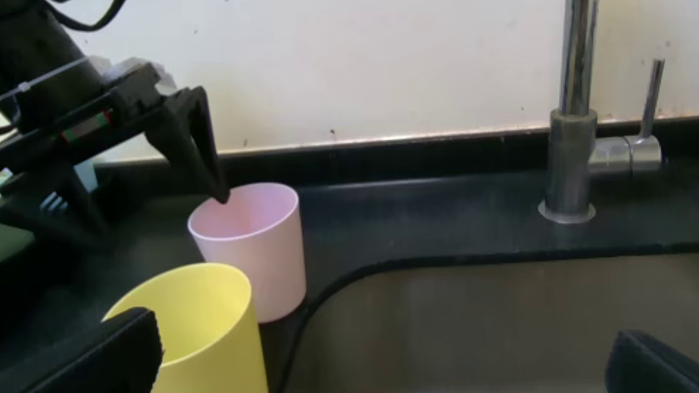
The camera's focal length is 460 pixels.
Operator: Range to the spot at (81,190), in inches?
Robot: 13.3 in.
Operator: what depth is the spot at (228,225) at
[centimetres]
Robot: 35.3 cm.
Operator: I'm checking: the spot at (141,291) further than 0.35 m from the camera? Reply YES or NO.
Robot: NO.
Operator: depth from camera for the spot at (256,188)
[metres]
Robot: 0.357 m.
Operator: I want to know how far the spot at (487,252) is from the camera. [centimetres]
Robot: 37.2 cm.
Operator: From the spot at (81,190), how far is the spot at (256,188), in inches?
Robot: 4.7 in.
